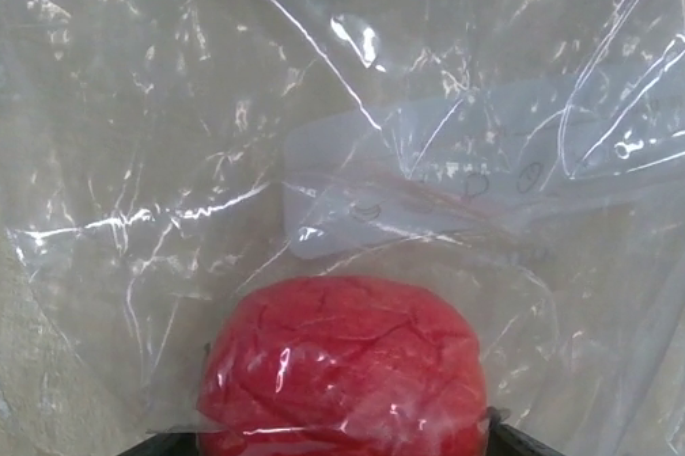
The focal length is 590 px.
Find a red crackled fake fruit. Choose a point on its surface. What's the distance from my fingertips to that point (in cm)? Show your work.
Where the fingertips would meet: pixel (336, 431), depth ~ 14.6 cm
Red crackled fake fruit: pixel (345, 403), depth ~ 11.6 cm
Ahead = object depth - fingertip depth = 11.6 - 14.6 = -3.0 cm
Right of the fingertips ~ 0.2 cm
Down from the fingertips ~ -1.3 cm
Distance = sqrt(ahead**2 + right**2 + down**2) = sqrt((-3.0)**2 + 0.2**2 + (-1.3)**2) = 3.3 cm
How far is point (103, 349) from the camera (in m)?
0.164
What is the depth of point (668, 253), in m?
0.182
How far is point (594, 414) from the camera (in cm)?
18.9
